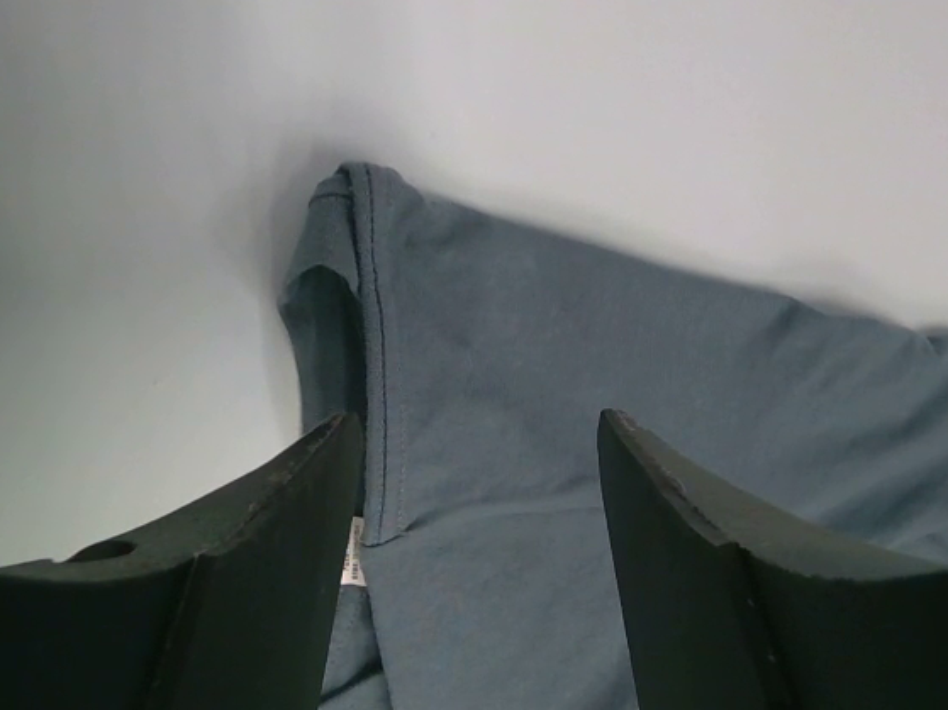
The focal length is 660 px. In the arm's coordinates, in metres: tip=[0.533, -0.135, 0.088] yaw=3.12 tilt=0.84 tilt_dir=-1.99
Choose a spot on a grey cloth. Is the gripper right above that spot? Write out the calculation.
Grey cloth: at (480, 336)
Where the gripper would land: (412, 381)
Offset right in the picture ≈ 0.026 m
Offset up in the picture ≈ 0.012 m
Picture right, in the arm's axes = (cos(yaw), sin(yaw)) = (cos(3.12), sin(3.12)) = (-1.000, 0.022)
Picture up, in the arm's axes = (-sin(yaw), cos(yaw)) = (-0.022, -1.000)
Move = offset right × picture right + offset up × picture up = 0.026 × (-1.000, 0.022) + 0.012 × (-0.022, -1.000) = (-0.026, -0.011) m
New position = tip + move = (0.533, -0.135) + (-0.026, -0.011) = (0.507, -0.146) m
Length of the move = √((-0.026)² + (-0.011)²) = 0.028 m
Lined up (within 0.02 m)? 0.028 ≥ 0.02, so no
